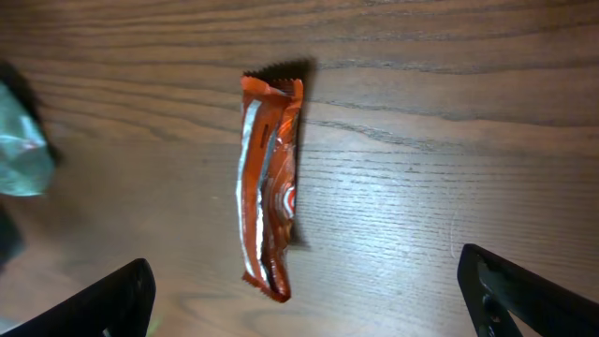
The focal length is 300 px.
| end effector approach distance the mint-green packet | 202 mm. |
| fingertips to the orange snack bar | 120 mm. |
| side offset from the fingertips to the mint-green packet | Left: 271 mm. |
